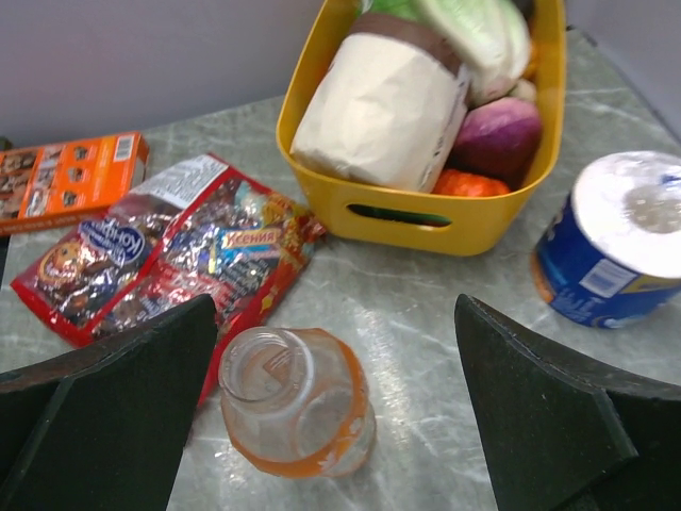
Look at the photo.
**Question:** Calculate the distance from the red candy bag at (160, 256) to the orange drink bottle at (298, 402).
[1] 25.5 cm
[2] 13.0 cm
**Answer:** [1] 25.5 cm

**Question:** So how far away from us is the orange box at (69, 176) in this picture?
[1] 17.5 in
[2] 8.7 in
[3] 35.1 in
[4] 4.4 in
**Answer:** [1] 17.5 in

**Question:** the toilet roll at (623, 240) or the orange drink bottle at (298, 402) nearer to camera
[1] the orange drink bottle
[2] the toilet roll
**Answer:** [1] the orange drink bottle

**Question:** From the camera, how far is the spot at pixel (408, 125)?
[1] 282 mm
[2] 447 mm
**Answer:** [1] 282 mm

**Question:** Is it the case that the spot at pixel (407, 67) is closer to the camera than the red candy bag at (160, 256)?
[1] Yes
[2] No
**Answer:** [1] Yes

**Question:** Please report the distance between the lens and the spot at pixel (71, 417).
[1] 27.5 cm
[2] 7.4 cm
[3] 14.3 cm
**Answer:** [2] 7.4 cm

